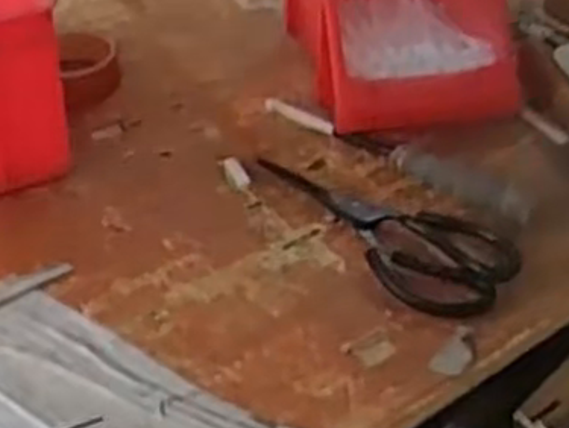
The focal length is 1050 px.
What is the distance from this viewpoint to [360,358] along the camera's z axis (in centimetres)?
67.4

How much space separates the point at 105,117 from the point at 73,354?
30.0 centimetres

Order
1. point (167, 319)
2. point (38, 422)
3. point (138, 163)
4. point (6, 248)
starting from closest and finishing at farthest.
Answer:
1. point (38, 422)
2. point (167, 319)
3. point (6, 248)
4. point (138, 163)

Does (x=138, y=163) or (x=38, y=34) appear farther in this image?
(x=138, y=163)

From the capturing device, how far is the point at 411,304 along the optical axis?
2.327ft

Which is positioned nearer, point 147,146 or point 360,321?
point 360,321

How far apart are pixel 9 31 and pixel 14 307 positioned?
0.624 ft

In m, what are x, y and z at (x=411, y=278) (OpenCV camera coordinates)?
(0.087, 0.044, 0.713)

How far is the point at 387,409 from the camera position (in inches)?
25.09

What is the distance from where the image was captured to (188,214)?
80.0 cm

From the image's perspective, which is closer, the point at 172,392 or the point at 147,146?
the point at 172,392

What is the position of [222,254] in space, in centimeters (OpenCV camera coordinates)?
(-4.5, 3.0, 77.2)

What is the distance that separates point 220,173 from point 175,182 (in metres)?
0.038

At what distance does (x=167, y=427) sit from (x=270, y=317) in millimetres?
114

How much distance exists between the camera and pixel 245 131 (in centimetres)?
89.2

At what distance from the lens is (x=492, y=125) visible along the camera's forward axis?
35.70 inches

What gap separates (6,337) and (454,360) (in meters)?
0.288

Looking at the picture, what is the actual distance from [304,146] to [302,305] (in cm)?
19.5

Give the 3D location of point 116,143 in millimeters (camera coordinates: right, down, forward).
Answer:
(-139, -58, 882)

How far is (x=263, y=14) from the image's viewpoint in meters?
1.060

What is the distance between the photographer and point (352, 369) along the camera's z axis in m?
0.666

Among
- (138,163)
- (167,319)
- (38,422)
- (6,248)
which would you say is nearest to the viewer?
(38,422)

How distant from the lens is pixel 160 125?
2.969ft
